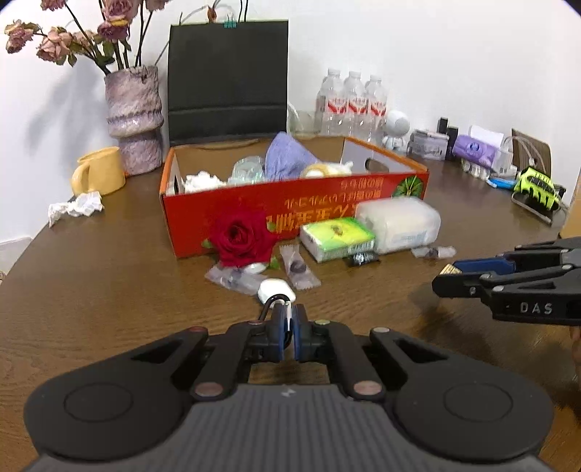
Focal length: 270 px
> How far is point (432, 121) from where the picture was taken, in centimeters? A rough figure will do. Tell me briefly.
It's about 76 centimetres away.
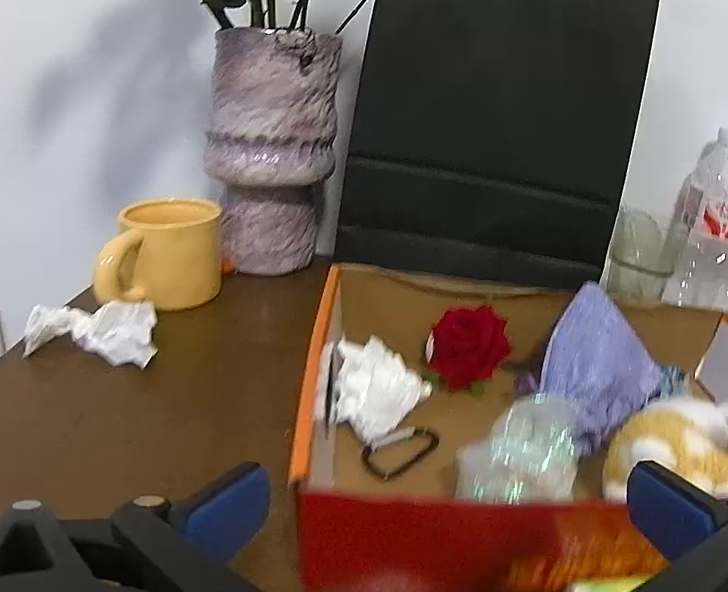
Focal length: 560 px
> How far is point (308, 25) from where the picture was taken, in centimeters? A rough figure will do. Tell me briefly.
It's about 57 centimetres away.
